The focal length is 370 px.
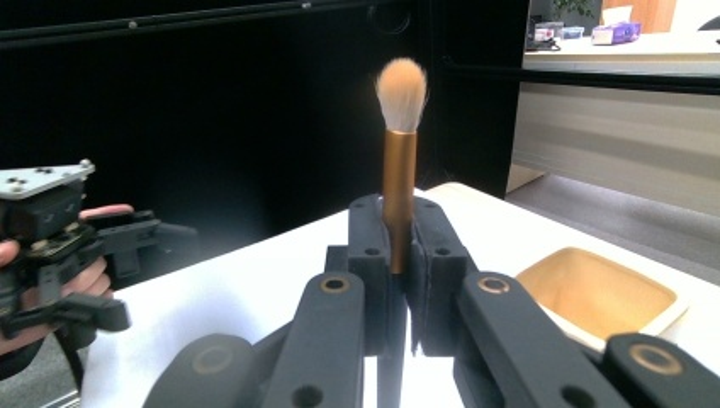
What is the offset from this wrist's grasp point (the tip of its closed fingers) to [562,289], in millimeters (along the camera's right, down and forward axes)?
(146, 60, 167)

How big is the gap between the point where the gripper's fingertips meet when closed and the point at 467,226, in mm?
429

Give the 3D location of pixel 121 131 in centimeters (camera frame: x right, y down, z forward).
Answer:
(-66.1, -19.7, 101.8)

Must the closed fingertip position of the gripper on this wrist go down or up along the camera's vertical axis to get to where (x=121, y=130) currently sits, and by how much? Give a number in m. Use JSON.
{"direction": "up", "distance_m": 0.208}

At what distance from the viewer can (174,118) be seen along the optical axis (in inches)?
42.49

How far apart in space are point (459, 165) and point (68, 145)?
4.280 feet

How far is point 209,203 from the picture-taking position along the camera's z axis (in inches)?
47.63

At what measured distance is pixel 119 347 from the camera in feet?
1.267

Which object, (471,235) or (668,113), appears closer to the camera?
(471,235)

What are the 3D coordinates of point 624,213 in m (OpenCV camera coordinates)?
(1.209, 0.049, 1.671)

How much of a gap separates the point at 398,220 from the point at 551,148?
169.8 centimetres

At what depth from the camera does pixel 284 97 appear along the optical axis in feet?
4.093

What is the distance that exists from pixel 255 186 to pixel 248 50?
0.440m

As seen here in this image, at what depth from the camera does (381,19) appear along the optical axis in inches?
54.63

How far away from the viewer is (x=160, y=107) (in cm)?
105.4

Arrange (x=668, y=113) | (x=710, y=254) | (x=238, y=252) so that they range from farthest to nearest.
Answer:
(x=710, y=254)
(x=668, y=113)
(x=238, y=252)

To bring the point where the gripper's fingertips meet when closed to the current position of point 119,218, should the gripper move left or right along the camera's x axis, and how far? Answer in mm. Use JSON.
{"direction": "left", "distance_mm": 230}

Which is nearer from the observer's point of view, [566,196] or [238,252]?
[238,252]

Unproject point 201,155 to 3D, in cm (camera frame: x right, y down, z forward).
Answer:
(-49.5, -14.7, 115.3)

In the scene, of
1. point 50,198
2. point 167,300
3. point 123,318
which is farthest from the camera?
point 167,300

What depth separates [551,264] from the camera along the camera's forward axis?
26.8 centimetres

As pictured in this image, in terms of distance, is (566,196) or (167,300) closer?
(167,300)

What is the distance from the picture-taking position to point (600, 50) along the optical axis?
1339mm

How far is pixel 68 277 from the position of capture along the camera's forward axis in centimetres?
27.9

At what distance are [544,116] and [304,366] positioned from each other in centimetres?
173.3

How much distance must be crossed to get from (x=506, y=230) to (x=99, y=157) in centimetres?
105.8

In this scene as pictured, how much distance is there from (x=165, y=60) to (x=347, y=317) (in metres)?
1.185
